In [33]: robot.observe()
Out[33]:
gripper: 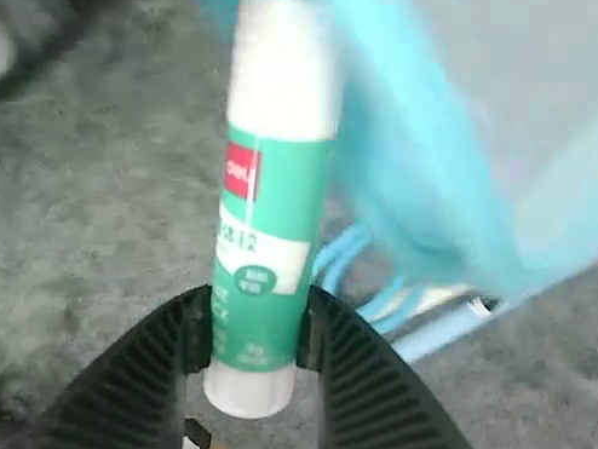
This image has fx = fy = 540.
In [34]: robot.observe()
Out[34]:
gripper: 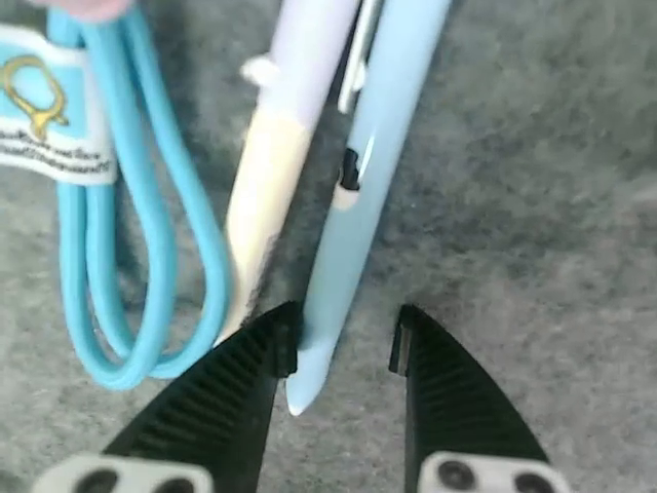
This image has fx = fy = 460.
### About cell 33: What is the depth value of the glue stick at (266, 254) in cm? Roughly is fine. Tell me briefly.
12 centimetres or so.

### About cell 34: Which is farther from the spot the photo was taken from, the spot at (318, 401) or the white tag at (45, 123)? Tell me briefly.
I think the spot at (318, 401).

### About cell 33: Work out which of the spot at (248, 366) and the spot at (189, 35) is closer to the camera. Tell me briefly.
The spot at (248, 366), it seems.

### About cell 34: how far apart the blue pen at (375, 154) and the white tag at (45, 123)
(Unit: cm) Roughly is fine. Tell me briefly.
Close to 7 centimetres.

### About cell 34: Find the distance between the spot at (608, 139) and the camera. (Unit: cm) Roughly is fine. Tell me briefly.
I'd say 10 centimetres.

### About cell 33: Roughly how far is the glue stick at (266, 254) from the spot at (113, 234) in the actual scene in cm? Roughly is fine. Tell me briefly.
About 12 centimetres apart.

